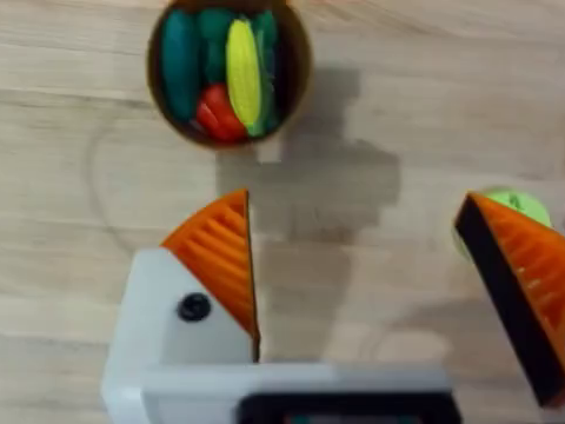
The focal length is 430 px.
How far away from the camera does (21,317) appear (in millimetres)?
450

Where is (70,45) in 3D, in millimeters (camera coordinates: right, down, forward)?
(-233, -183, 456)

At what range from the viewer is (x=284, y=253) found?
1.542ft

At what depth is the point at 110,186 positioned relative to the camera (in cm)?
45.9

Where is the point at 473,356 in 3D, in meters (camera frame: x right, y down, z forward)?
(0.207, 0.157, 0.482)

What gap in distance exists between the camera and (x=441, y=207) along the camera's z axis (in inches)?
18.94

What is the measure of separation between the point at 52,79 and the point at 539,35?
0.533 meters

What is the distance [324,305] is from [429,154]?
20.0 cm

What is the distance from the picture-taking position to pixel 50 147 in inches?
17.88

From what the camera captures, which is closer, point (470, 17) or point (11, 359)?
point (11, 359)

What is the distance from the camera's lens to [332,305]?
0.473 m

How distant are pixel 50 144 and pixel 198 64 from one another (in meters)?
0.208

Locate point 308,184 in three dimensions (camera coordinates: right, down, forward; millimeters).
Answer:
(28, -30, 472)

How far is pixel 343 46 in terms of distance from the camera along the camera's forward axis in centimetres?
47.5

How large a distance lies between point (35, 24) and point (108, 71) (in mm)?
96

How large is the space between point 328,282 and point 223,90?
9.14 inches

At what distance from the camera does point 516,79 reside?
1.598ft

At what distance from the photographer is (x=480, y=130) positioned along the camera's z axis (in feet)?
1.589

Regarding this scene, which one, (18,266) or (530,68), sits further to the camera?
(530,68)

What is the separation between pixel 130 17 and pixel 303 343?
40.4cm
